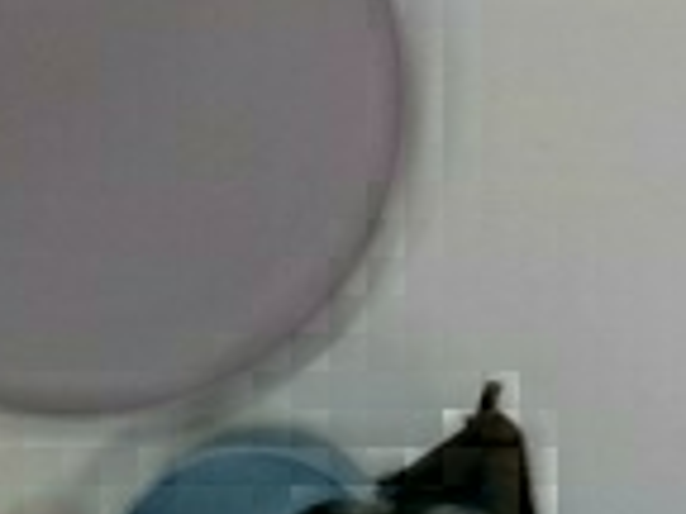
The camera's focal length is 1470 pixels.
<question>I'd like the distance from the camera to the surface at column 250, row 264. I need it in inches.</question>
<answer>21 inches</answer>
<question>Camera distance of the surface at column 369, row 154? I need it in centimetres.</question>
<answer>54 centimetres</answer>
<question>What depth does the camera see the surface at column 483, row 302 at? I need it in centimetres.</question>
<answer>56 centimetres</answer>
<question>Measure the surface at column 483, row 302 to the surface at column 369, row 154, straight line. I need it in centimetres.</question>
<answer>7 centimetres</answer>
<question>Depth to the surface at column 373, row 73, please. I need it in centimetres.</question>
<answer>54 centimetres</answer>
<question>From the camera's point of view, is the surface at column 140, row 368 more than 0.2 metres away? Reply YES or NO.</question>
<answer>YES</answer>
